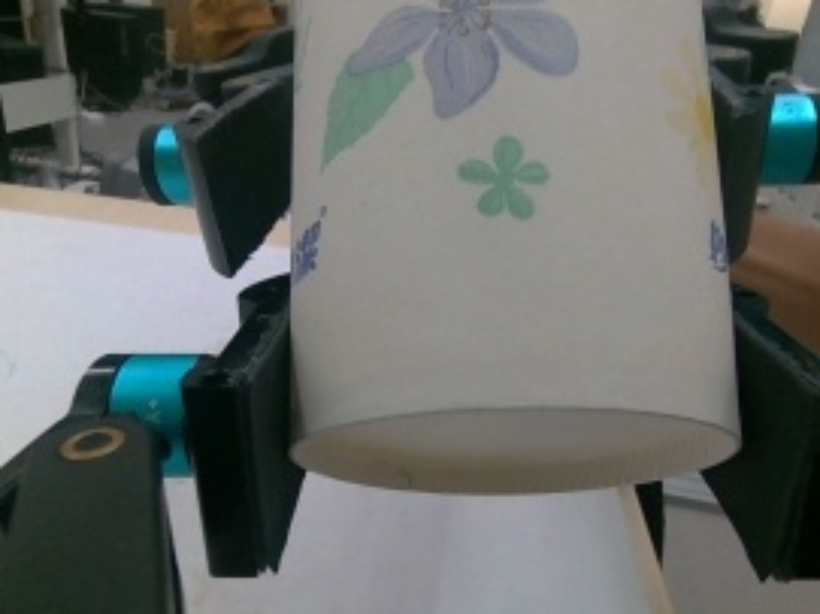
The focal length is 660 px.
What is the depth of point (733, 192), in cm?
11.4
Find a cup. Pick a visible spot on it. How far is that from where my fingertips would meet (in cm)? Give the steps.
Where the fingertips would meet: pixel (495, 351), depth: about 11.2 cm
Cup: pixel (506, 255), depth: about 7.0 cm
Ahead = object depth - fingertip depth = 7.0 - 11.2 = -4.2 cm
Right of the fingertips: about -0.3 cm
Down from the fingertips: about -1.3 cm
Total distance = sqrt(ahead^2 + right^2 + down^2) = sqrt((-4.2)^2 + (-0.3)^2 + (-1.3)^2) = 4.4 cm
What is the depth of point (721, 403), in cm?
7.7
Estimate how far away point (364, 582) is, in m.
0.241
